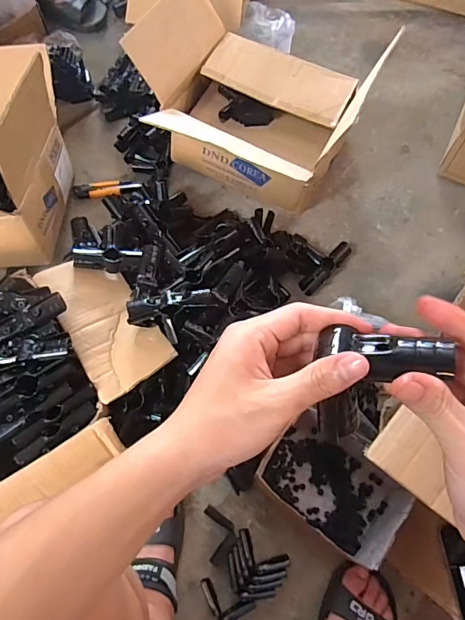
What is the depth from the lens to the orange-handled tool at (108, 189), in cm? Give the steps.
Opposite edges: (73, 194), (143, 184)
True span parallel to the image plane ≈ 15.8 cm
Span in pixels = √((143 − 73)² + (194 − 184)²) = 71 px
Focal length ≈ 440 px
Depth = focal length × true span ÷ span in pixels = 440 × 15.8 ÷ 71 = 97.9 cm
